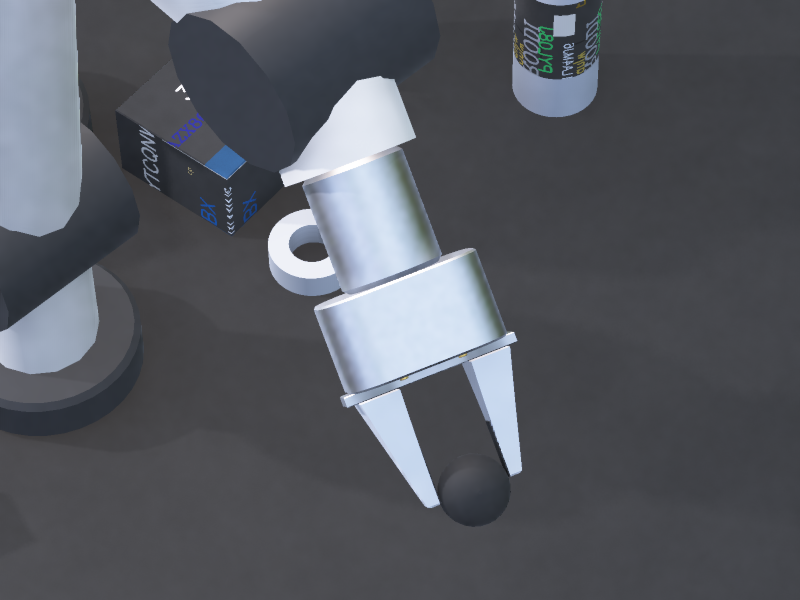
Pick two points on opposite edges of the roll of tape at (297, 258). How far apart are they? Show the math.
Real span: about 5.8 cm
Opposite edges: (282, 218), (311, 295)
Apparent span = sqrt((311 - 282)^2 + (295 - 218)^2) = 82 px
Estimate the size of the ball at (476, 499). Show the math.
Real span: about 3.9 cm
Opposite edges: (465, 454), (483, 525)
Apparent span = sqrt((483 - 465)^2 + (525 - 454)^2) = 73 px
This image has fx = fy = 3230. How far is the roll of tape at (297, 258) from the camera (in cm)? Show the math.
Depth = focal length * real span / apparent span = 3230 * 5.8 / 82 = 228.5 cm
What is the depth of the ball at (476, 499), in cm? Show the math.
Depth = focal length * real span / apparent span = 3230 * 3.9 / 73 = 172.6 cm
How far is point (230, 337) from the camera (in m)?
2.146
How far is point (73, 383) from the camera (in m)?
2.082
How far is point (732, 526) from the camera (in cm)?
205.1
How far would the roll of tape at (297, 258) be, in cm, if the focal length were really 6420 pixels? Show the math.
Depth = focal length * real span / apparent span = 6420 * 5.8 / 82 = 454.1 cm
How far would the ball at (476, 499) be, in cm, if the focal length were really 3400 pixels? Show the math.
Depth = focal length * real span / apparent span = 3400 * 3.9 / 73 = 181.6 cm
